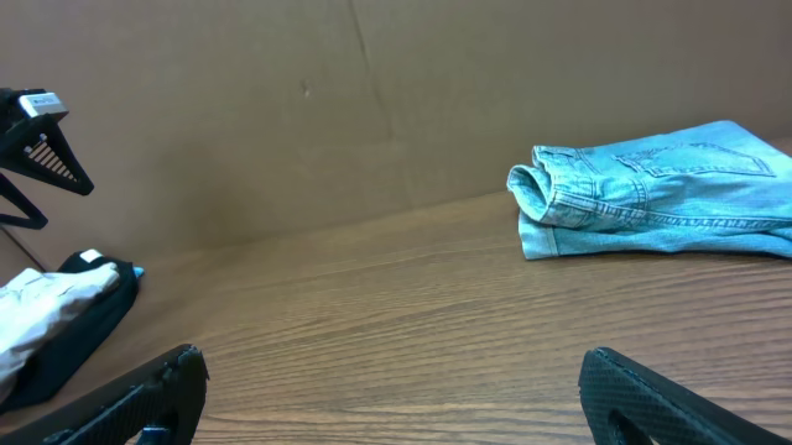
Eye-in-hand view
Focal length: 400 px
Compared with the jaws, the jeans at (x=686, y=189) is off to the right.
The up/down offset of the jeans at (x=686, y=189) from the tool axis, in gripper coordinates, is 6.1 centimetres down.
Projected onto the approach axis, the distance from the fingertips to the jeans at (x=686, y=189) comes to 29.2 centimetres.
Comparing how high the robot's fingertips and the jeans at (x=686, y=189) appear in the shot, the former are lower.
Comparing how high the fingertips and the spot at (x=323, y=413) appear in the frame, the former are higher.
